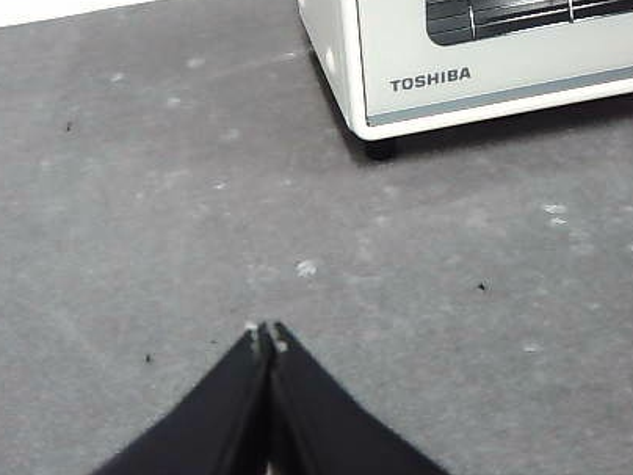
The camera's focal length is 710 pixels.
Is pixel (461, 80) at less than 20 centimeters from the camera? No.
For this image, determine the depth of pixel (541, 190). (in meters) Approximately 0.368 meters.
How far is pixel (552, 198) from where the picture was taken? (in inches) About 14.2 inches from the camera.
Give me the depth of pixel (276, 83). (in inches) I'd say 20.2 inches.
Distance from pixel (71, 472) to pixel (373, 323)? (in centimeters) It comes to 13.2 centimeters.
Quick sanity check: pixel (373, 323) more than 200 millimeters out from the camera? Yes.
